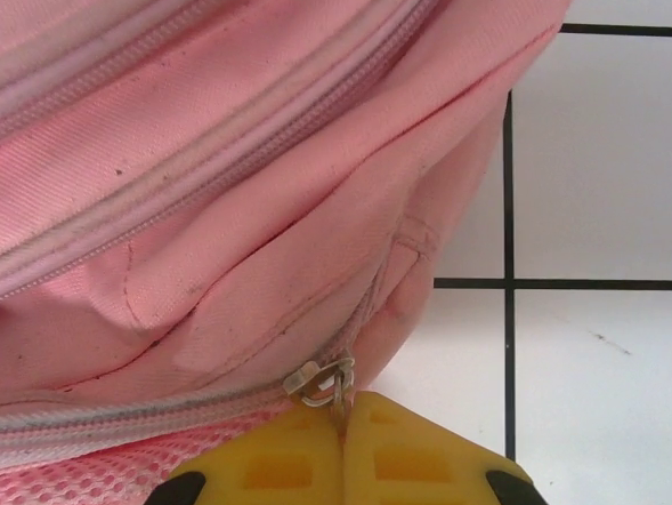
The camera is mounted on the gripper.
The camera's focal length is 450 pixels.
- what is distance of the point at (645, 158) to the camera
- around 17.5 centimetres
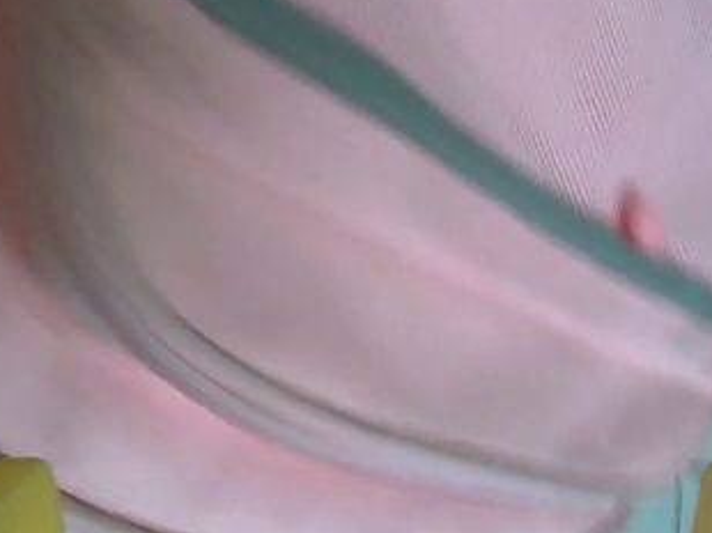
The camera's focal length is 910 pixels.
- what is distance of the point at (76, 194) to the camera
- around 13.3 centimetres
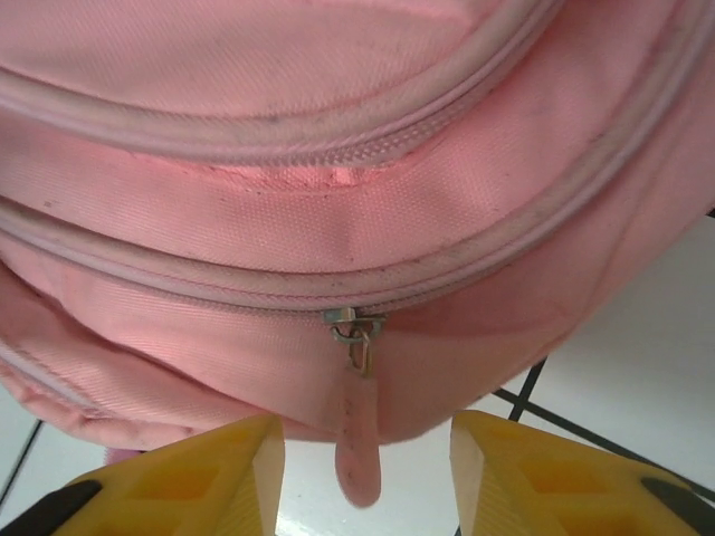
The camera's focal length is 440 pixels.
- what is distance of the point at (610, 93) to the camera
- around 9.3 centimetres
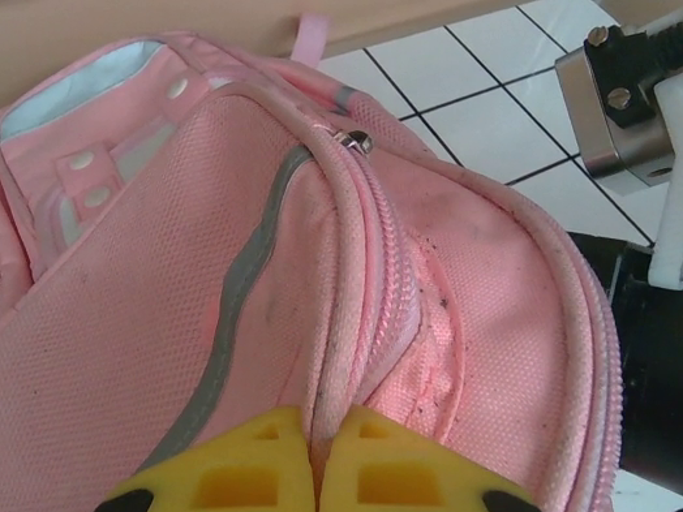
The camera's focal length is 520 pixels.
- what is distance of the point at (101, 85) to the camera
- around 28.9 centimetres
